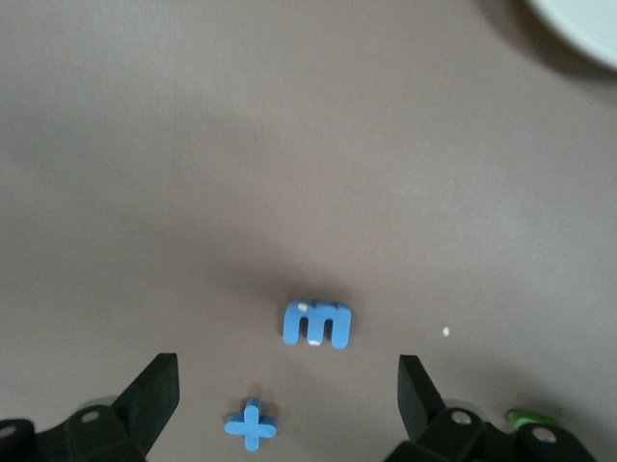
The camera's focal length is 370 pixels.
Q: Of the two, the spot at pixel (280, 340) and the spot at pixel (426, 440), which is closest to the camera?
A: the spot at pixel (426, 440)
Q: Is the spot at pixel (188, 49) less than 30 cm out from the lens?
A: yep
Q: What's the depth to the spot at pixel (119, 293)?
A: approximately 21.0 cm
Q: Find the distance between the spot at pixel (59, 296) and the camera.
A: approximately 21.0 cm
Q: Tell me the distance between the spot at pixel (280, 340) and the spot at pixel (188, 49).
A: approximately 16.3 cm
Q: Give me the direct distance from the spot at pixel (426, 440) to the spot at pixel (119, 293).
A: approximately 18.2 cm
